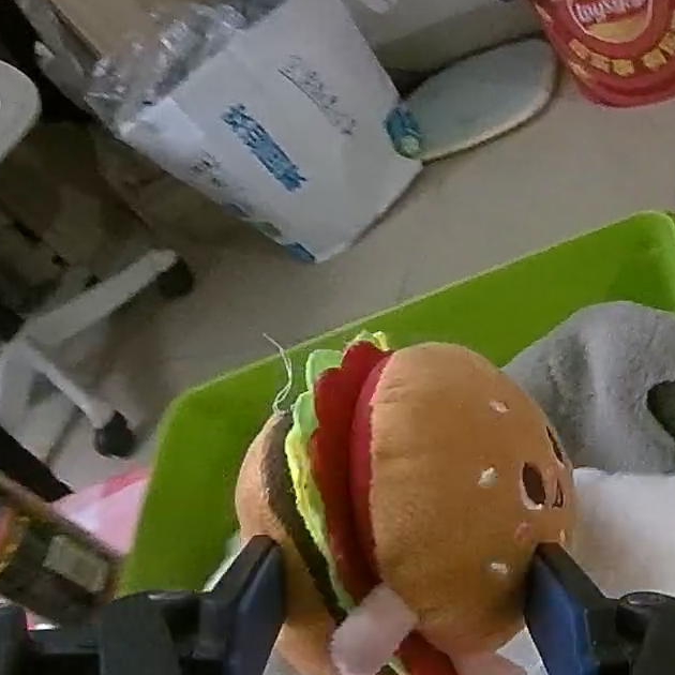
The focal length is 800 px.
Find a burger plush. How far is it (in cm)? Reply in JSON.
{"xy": [408, 488], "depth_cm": 12.2}
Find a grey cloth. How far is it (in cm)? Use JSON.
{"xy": [629, 380], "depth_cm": 20.6}
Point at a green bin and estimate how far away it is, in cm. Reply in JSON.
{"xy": [647, 255], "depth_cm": 28.8}
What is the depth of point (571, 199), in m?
0.905
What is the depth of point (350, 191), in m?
1.069
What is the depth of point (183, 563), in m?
0.336
